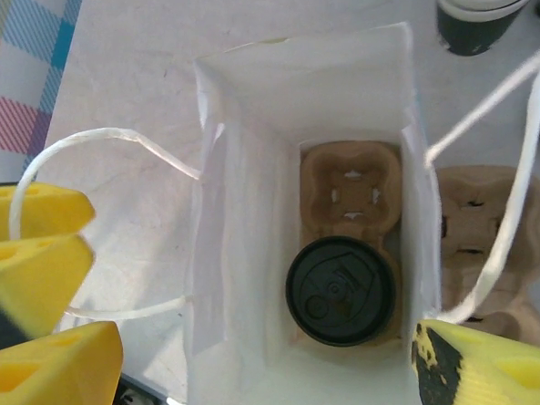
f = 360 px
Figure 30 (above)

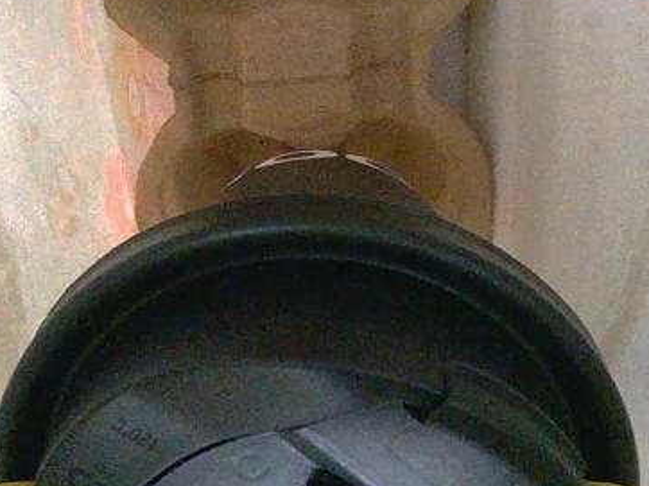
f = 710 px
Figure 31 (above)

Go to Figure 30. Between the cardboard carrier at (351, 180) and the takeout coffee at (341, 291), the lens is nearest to the takeout coffee.
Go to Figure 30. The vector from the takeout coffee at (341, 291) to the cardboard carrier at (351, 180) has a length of 17.8 cm.
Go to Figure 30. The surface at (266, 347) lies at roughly 28.6 cm from the camera.
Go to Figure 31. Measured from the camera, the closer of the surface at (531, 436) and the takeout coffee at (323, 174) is the surface at (531, 436).
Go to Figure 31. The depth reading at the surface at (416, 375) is 7.0 cm.
